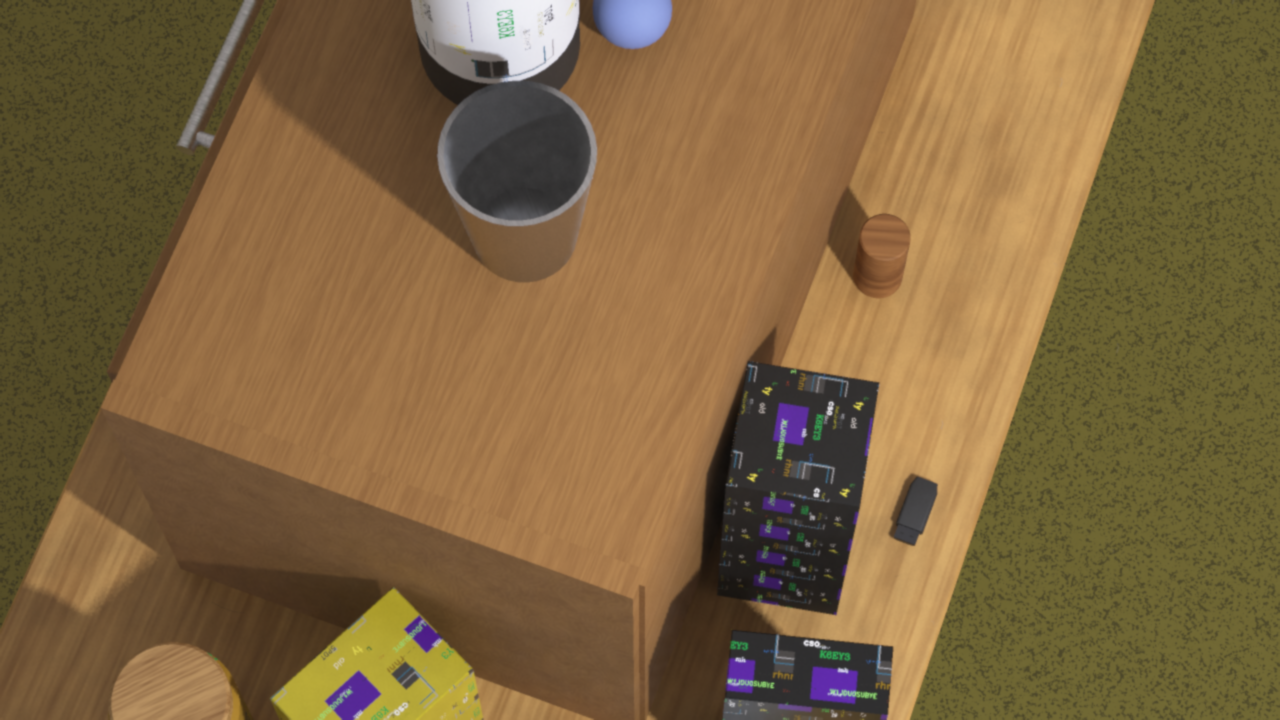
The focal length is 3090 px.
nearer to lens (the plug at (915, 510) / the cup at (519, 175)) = The cup
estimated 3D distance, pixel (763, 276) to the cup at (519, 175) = 0.14 m
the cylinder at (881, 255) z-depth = 1.89 m
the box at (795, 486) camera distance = 1.67 m
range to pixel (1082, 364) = 2.94 m
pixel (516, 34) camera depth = 1.58 m
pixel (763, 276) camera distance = 1.63 m
